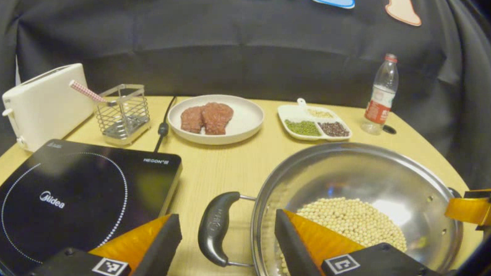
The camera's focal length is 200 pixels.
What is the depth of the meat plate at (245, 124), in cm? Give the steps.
Real size ≈ 21.4 cm
Edges: (168, 119), (263, 119)
Apparent size = 263 - 168 = 95 px
Distance from the camera = focal length · real size / apparent size = 200 · 21.4 / 95 = 45.1 cm
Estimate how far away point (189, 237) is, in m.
0.20
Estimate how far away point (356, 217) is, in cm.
18.5
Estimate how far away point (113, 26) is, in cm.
46.4
